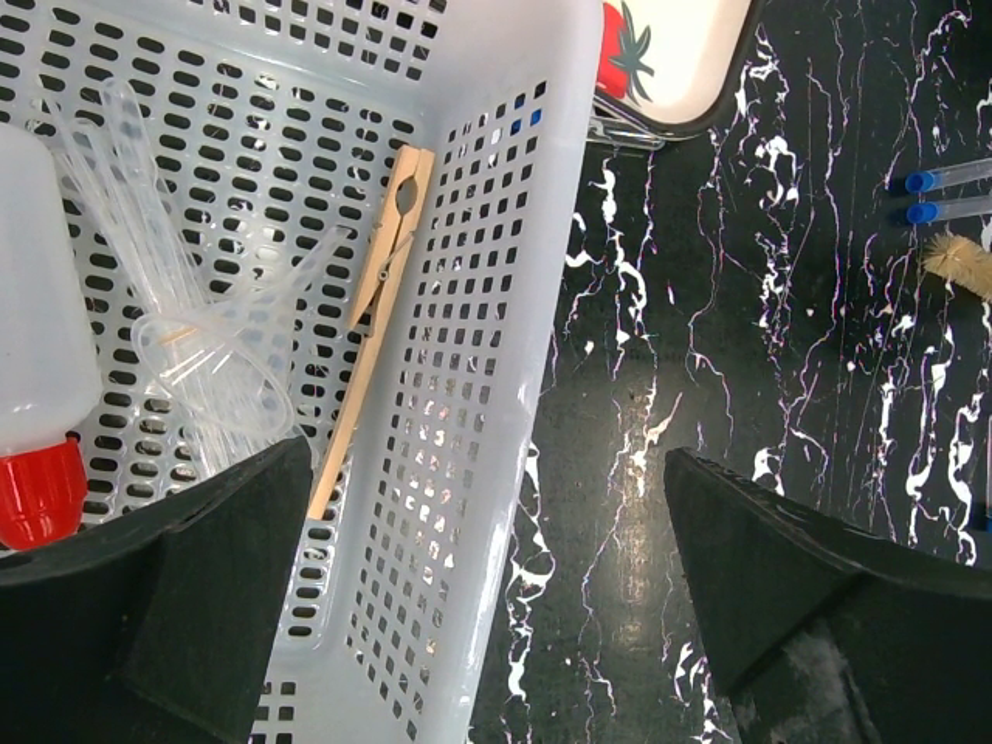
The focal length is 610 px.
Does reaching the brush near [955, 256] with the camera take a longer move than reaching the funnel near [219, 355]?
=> yes
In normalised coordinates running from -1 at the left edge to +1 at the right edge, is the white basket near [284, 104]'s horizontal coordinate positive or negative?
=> negative
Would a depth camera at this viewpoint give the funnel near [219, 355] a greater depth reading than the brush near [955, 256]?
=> no
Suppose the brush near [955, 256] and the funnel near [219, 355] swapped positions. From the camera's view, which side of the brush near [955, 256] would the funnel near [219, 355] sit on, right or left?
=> right
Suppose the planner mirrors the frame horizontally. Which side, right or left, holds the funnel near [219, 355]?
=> right
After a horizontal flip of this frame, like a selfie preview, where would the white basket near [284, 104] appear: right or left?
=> right
